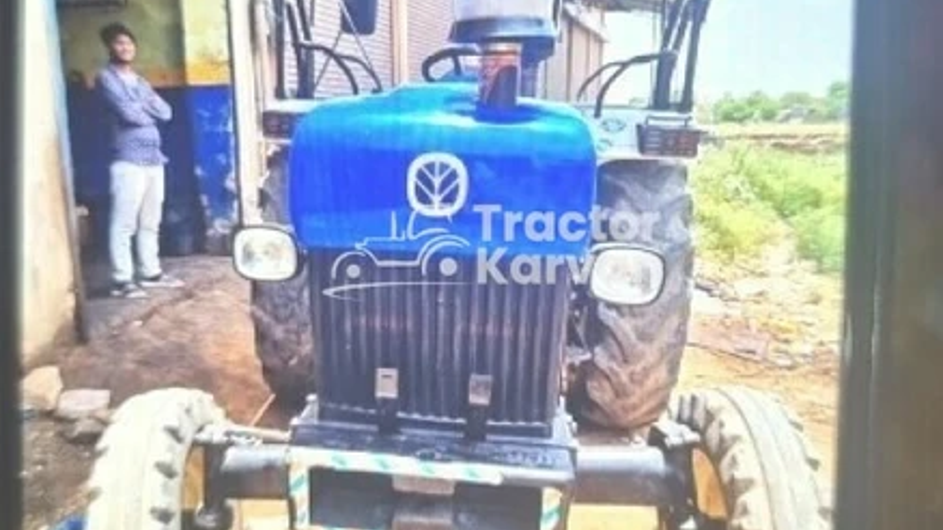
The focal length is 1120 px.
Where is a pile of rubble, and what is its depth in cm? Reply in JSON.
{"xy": [65, 403], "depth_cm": 347.2}
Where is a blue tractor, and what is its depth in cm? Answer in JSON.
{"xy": [483, 283], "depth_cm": 350.4}
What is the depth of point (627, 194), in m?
3.386
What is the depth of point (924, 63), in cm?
328.3
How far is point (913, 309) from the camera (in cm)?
336.1
